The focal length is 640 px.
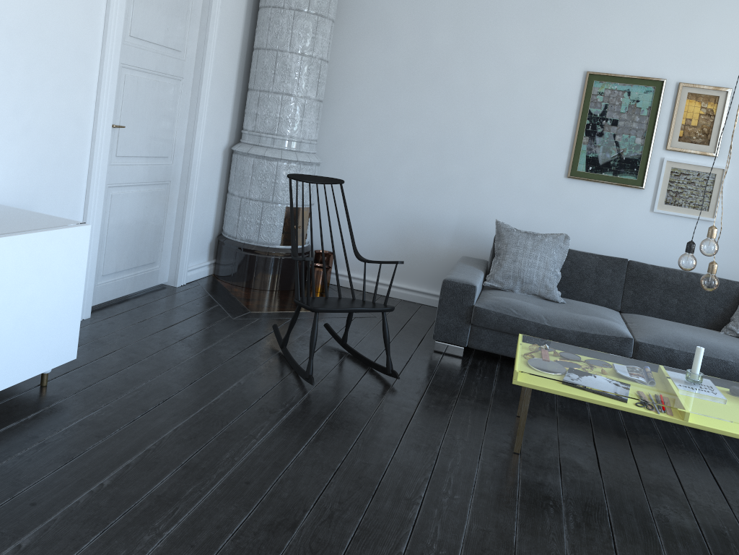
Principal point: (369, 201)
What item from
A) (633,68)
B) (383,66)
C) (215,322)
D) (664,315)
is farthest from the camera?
(383,66)

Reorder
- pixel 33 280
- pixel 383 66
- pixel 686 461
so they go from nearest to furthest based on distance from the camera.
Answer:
1. pixel 33 280
2. pixel 686 461
3. pixel 383 66

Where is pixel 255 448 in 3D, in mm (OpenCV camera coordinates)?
(-456, 988, 2547)

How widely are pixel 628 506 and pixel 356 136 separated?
3480 millimetres

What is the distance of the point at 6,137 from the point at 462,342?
2.78m

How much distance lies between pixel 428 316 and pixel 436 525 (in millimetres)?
2709

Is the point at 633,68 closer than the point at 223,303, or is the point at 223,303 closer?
the point at 223,303

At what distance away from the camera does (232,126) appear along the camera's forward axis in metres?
5.06

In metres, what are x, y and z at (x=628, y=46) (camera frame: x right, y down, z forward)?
(1.93, -1.15, 4.73)

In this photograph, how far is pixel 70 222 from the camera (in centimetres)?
876

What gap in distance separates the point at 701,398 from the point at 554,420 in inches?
337

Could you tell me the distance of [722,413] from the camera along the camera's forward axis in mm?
9950

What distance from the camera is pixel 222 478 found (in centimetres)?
231

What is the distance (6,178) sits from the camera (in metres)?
2.99

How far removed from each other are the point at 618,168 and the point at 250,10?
3.10 m

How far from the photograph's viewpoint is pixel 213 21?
4.45 meters

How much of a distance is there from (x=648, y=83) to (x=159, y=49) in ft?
11.4

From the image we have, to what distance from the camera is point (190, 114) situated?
14.8 feet

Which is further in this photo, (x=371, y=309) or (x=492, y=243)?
(x=492, y=243)

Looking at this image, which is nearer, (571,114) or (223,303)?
(223,303)

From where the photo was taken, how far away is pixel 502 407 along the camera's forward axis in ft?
11.0

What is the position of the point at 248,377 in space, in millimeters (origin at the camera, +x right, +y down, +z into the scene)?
(-614, 892, 3227)

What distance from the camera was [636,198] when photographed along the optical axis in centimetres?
478
